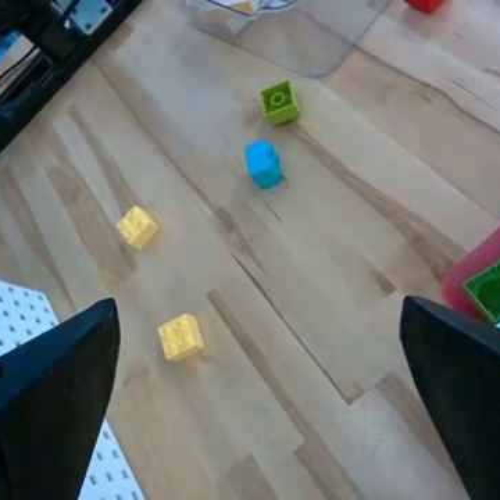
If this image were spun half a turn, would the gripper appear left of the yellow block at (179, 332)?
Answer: yes
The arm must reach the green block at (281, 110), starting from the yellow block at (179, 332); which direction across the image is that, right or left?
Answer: right
